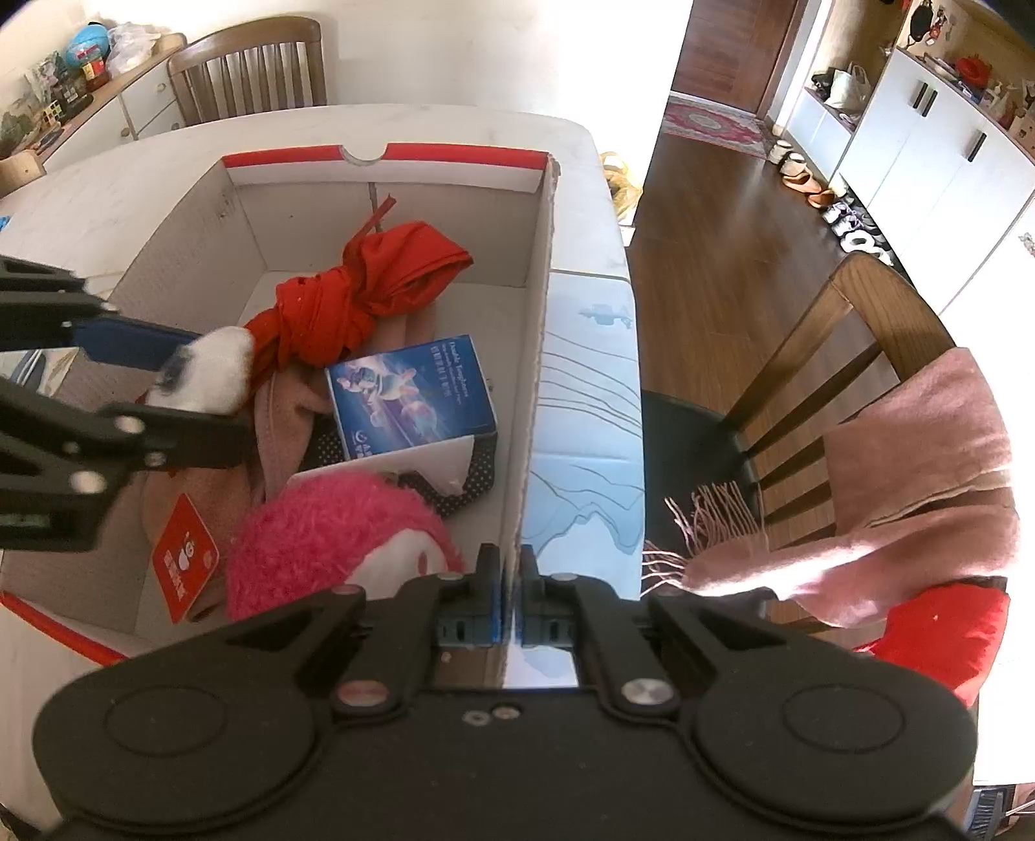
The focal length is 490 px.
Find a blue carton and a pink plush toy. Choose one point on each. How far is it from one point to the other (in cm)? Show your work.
Blue carton: at (414, 395), depth ≈ 22.6 cm
Pink plush toy: at (332, 530), depth ≈ 15.1 cm
Offset across the image ≈ 5.3 cm
Depth offset = 22.6 - 15.1 = 7.5 cm
Distance = sqrt(offset across the image^2 + depth offset^2) = sqrt(5.3^2 + 7.5^2) = 9.2 cm
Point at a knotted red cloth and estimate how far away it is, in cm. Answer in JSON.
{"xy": [393, 273], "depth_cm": 22.8}
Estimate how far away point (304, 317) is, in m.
0.211
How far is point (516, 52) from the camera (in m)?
0.873
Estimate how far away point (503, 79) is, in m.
0.946
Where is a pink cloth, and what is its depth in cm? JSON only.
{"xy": [918, 471], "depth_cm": 31.9}
